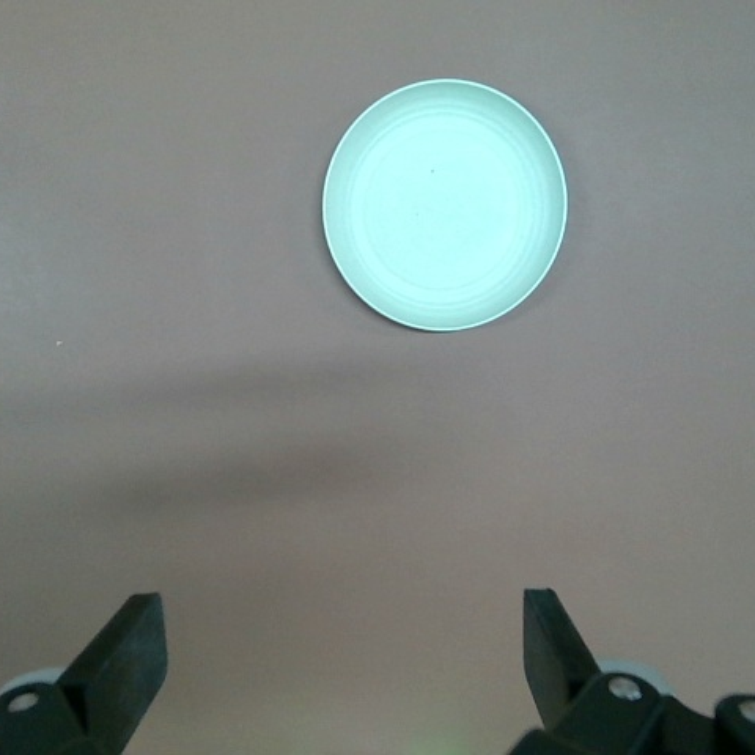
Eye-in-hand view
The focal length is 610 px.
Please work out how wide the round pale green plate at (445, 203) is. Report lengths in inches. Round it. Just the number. 9
